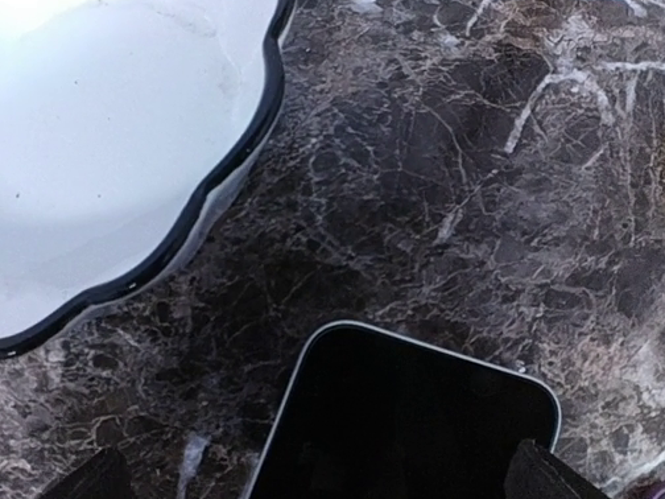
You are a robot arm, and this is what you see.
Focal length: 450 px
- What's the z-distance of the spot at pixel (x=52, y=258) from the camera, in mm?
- 109 mm
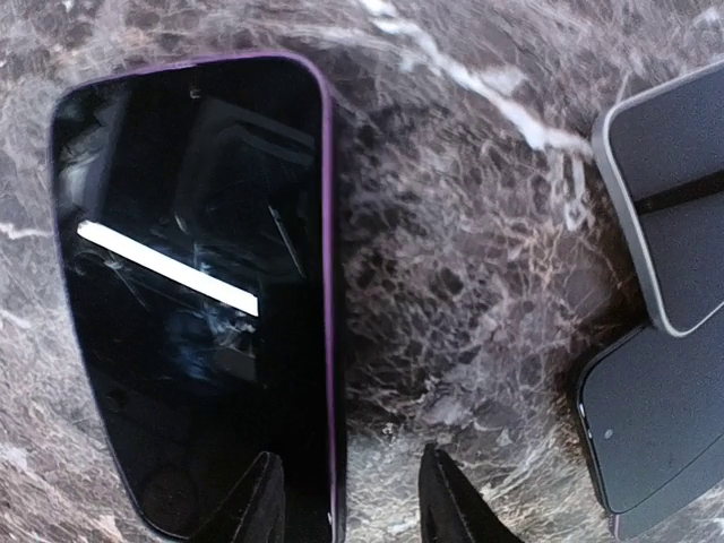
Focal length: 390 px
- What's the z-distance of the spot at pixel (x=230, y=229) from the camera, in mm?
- 78 mm
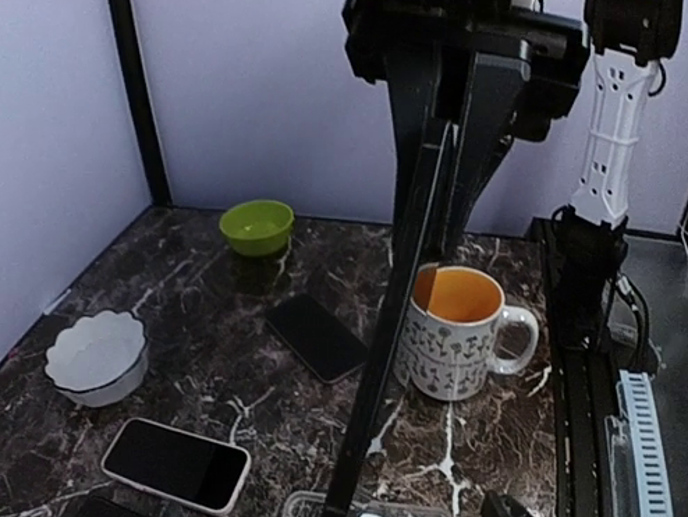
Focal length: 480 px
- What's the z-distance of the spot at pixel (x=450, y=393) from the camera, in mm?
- 474 mm
